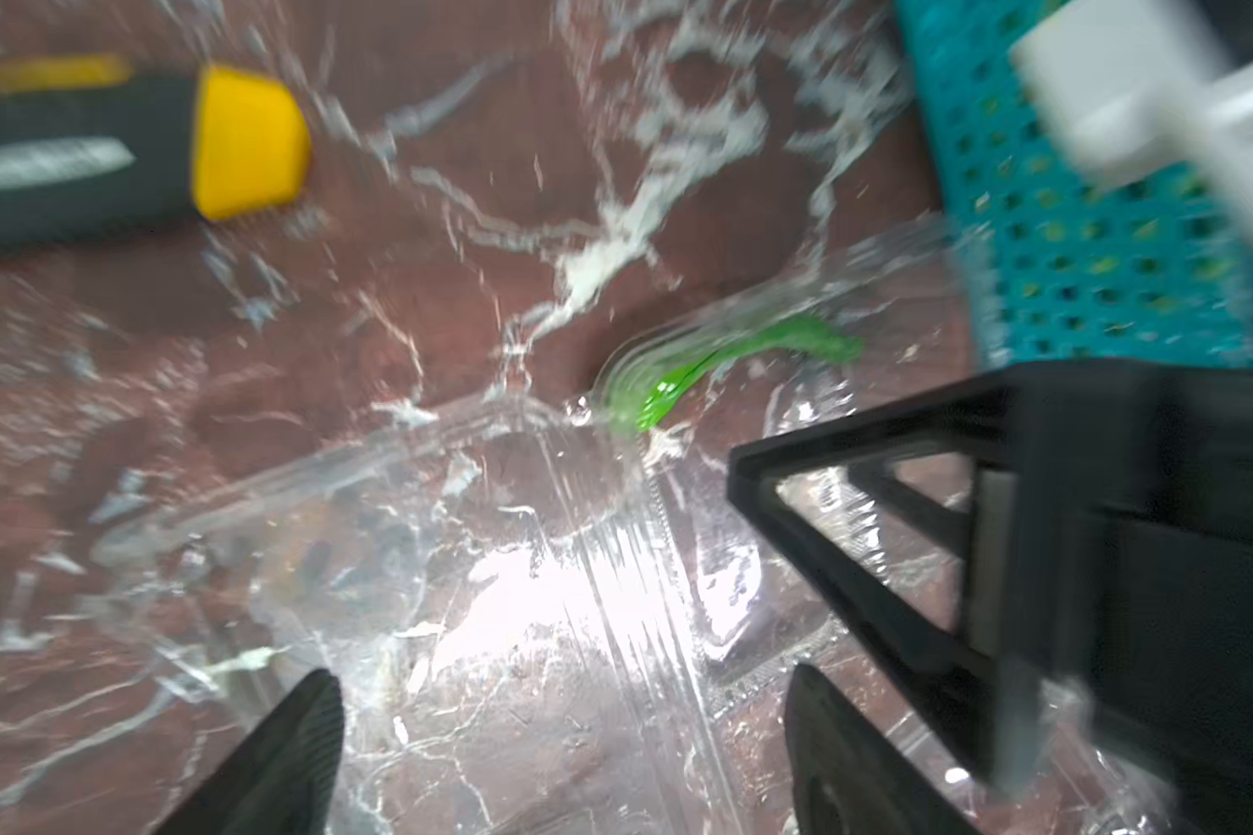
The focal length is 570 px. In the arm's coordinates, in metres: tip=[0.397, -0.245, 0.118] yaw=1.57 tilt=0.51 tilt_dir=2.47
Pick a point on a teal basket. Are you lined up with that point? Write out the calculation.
Teal basket: pixel (1123, 273)
Going straight down, the gripper lands at: (463, 510)
Error right in the picture ~ 0.200 m
Error up in the picture ~ 0.072 m
Picture right, in the arm's axes = (cos(yaw), sin(yaw)) = (cos(1.57), sin(1.57)) = (0.001, 1.000)
Picture up, in the arm's axes = (-sin(yaw), cos(yaw)) = (-1.000, 0.001)
Move = error right * picture right + error up * picture up = 0.200 * (0.001, 1.000) + 0.072 * (-1.000, 0.001) = (-0.072, 0.200) m
Target = tip + move = (0.397, -0.245) + (-0.072, 0.200) = (0.325, -0.045) m
Distance to move = sqrt((-0.072)**2 + 0.200**2) = 0.213 m
Lined up (within 0.02 m)? 0.213 >= 0.02, so no
